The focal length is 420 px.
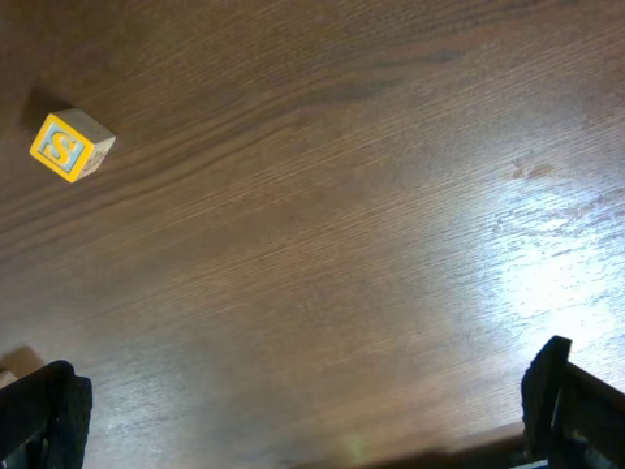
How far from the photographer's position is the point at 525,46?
0.251 metres

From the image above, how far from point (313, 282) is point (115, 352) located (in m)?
0.175

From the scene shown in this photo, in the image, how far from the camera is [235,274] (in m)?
0.307

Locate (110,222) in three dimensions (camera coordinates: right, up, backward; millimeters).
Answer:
(-144, 9, -291)

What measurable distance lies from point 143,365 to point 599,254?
1.151ft

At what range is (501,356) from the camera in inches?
13.14

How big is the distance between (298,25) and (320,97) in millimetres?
43

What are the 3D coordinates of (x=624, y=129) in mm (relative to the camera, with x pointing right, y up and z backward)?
(190, 64, -269)

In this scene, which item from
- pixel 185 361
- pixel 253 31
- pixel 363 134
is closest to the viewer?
pixel 253 31

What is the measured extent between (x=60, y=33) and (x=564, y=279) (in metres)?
0.370

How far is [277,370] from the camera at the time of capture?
34.0 cm

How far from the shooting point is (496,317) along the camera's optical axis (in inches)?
12.62

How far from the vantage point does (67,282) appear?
0.310 meters

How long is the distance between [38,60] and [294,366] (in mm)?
280

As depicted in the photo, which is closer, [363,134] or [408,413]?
[363,134]

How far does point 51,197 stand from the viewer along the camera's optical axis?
28.4 cm

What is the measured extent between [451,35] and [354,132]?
76 mm

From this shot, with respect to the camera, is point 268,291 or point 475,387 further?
point 475,387

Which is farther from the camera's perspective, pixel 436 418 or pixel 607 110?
pixel 436 418

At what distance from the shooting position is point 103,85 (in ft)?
0.841

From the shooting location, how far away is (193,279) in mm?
309

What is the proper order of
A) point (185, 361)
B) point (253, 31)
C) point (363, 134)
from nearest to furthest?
point (253, 31), point (363, 134), point (185, 361)

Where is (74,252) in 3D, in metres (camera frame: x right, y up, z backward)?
(-0.176, -0.013, -0.300)
